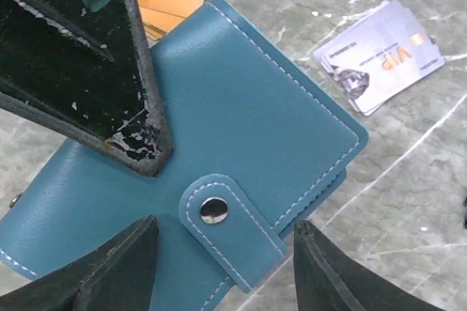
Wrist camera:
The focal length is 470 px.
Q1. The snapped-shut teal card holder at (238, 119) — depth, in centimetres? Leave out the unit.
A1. 14.3

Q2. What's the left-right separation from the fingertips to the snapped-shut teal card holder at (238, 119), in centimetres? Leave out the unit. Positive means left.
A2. -0.5

